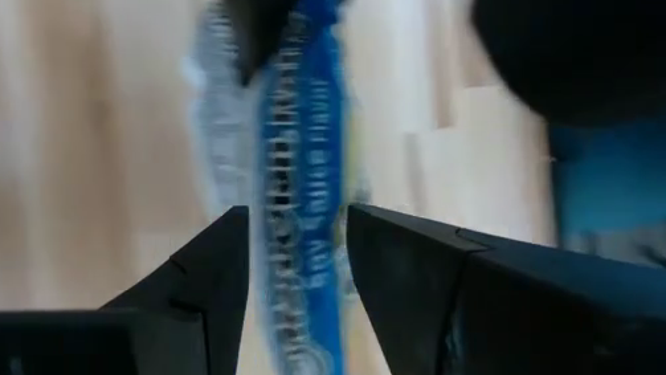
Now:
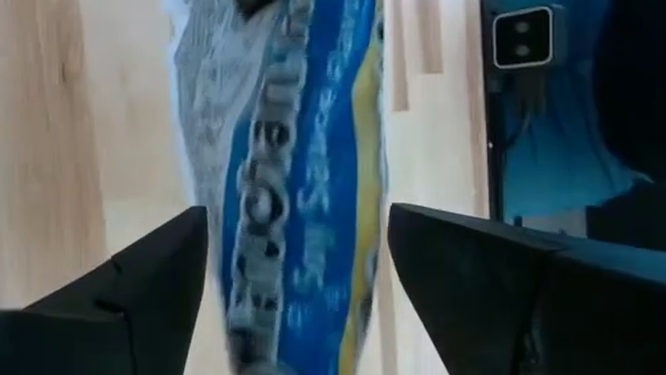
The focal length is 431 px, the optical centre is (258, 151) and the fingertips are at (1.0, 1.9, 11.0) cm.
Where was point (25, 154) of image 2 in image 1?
[62, 187]
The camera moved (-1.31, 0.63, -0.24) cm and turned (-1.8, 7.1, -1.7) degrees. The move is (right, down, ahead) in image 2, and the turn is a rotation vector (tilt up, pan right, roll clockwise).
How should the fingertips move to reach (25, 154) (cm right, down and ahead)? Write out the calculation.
Match in image 1: (62, 187)
Lens distortion: small
Corrected for the turn = (62, 187) rotated by (1.8, -7.1, 1.7) degrees = (-7, 168)
Shift in x = -7 - 25 = -32 px
Pixels from centre = -7 - 258 = -265 px
Depth = (focal length × move right - pixels from centre × move ahead) / shift = (431 × (-1.31) - (-265) × (-0.24)) / (-32) = (-564.61 - 63.6) / (-32) = -628.21 / (-32) = 19.6 cm
Right of the camera = (x - centre x) × depth / focal length = (25 - 258) × 19.6 / 431 = -10.6 cm
Down from the camera = (y - centre y) × depth / focal length = (154 - 151) × 19.6 / 431 = 0.1 cm
Offset = (right, down, depth) - fingertips = (-10.6, 0.1, 19.6) - (1.0, 1.9, 11.0) = (-11.6, -1.8, 8.6) cm
Between the fingers? no
